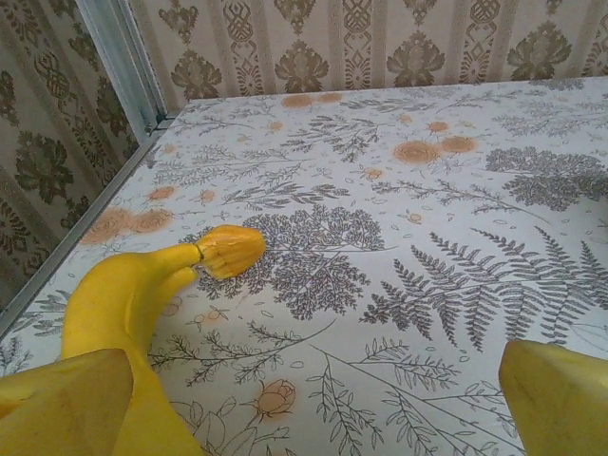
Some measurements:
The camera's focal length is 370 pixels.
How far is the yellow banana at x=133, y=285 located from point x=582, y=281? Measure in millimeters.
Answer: 253
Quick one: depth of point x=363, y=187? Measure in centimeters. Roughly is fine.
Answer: 31
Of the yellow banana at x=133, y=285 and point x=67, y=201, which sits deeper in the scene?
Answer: point x=67, y=201
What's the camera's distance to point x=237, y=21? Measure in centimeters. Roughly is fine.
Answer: 44
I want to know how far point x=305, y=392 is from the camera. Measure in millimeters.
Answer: 187
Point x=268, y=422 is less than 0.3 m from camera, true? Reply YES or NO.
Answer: YES.
